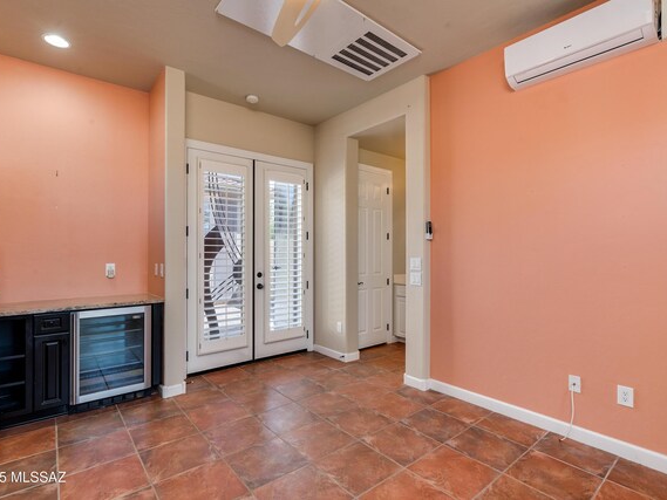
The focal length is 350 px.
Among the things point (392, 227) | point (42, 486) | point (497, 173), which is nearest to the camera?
point (42, 486)

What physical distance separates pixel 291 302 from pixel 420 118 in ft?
8.53

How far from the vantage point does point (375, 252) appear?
4921mm

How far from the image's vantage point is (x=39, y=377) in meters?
2.77

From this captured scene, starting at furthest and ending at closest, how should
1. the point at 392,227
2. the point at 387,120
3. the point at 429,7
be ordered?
the point at 392,227 > the point at 387,120 > the point at 429,7

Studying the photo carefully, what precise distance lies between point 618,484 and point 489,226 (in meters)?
1.85

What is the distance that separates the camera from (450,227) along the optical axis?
10.6 feet

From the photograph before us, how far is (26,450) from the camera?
2.39 metres

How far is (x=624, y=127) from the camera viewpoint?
7.44 feet

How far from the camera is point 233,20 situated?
255 centimetres

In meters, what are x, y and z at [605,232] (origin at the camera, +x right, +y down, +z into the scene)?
(1.83, -0.12, 2.35)

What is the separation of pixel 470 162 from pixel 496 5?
3.76 feet

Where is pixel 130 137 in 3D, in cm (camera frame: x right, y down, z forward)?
(-209, -116, 370)

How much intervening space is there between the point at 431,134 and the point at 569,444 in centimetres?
272

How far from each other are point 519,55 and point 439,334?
93.9 inches

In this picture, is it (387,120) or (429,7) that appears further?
(387,120)

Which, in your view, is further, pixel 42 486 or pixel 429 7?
pixel 429 7

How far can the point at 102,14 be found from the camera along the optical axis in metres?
2.53

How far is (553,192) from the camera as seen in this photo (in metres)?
2.59

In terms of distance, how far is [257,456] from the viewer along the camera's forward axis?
231 centimetres

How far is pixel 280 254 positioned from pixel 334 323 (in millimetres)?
1088

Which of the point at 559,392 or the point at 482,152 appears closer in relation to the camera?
the point at 559,392

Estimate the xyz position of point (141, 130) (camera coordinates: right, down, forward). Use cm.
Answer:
(-202, -126, 376)
